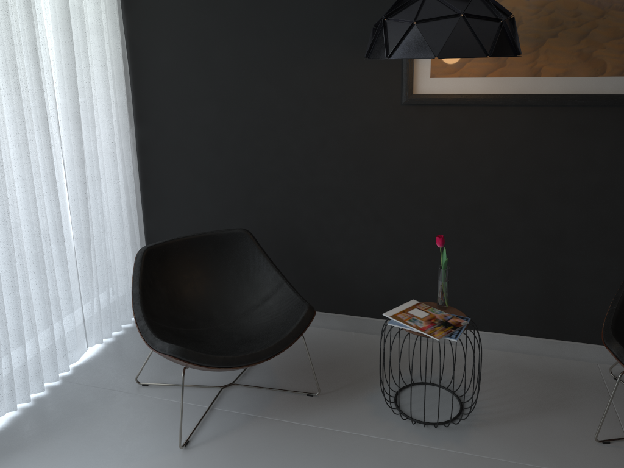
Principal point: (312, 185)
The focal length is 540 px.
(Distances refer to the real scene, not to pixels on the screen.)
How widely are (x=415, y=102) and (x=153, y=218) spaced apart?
1.77 meters

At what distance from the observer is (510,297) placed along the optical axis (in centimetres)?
286

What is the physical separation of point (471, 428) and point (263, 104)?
191cm

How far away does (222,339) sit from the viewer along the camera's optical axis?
2.57m

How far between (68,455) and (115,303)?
3.41ft

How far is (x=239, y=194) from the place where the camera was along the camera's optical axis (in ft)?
10.4

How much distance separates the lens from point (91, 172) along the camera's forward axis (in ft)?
9.57

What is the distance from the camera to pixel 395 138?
2.84 metres

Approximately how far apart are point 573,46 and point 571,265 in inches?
42.5

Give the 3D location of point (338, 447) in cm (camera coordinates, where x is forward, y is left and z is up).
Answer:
(224, -11, -109)

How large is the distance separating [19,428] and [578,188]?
2.83 m

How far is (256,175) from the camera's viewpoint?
10.2 ft

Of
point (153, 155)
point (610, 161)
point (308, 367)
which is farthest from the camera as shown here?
point (153, 155)

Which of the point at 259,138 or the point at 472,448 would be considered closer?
the point at 472,448

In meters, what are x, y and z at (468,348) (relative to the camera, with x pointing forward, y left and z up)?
(2.97, -0.86, -0.89)

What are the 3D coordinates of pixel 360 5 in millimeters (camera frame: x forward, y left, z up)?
(2730, -246, 914)

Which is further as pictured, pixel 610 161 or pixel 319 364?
pixel 319 364

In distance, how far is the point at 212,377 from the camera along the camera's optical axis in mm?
2745

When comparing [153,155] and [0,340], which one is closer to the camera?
[0,340]

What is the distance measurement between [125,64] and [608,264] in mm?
2834

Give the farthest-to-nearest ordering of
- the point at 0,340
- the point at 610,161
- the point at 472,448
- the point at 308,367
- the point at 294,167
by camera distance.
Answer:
the point at 294,167 → the point at 308,367 → the point at 610,161 → the point at 0,340 → the point at 472,448

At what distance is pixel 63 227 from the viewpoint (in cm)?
275

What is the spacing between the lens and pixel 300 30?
9.34 ft
